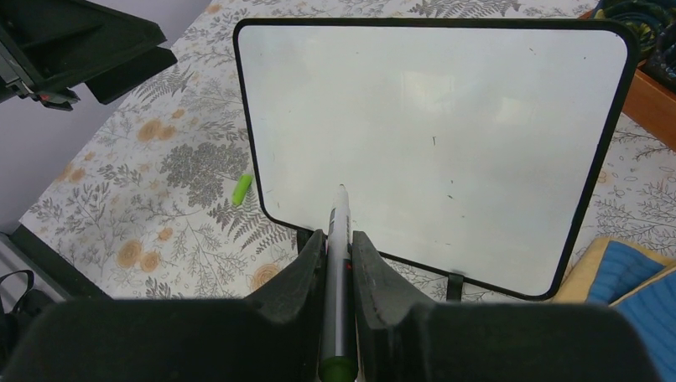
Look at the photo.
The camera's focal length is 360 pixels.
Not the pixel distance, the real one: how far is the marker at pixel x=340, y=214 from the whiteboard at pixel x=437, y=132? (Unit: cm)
13.7 cm

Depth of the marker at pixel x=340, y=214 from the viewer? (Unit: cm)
16.8 cm

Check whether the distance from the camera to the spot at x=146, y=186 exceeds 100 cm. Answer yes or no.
no

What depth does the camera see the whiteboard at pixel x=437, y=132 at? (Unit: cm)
27.0 cm

